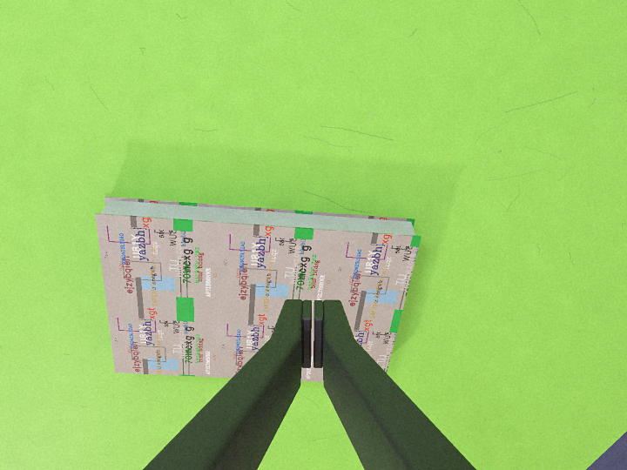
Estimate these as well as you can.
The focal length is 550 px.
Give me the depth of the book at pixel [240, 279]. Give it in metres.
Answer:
0.32 m
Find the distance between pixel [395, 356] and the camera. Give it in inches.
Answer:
15 in
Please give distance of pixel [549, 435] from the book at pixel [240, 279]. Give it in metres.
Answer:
0.29 m
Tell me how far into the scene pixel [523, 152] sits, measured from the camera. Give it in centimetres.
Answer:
30 cm
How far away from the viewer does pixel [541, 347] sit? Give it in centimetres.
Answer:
38 cm
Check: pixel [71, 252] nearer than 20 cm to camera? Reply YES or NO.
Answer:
NO
